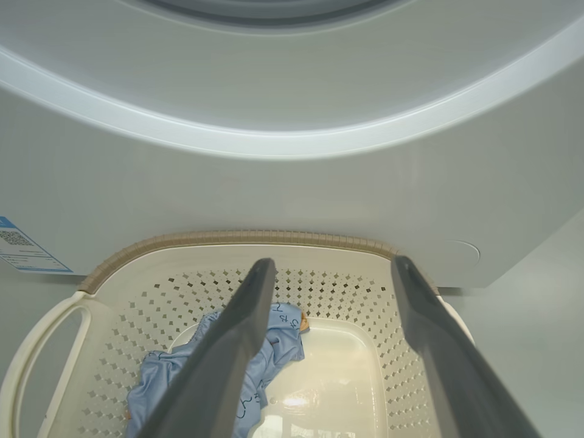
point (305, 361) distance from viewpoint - 33.7 centimetres
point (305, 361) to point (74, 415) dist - 21.1 centimetres
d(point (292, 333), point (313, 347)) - 3.8 centimetres
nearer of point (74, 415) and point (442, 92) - Point (442, 92)
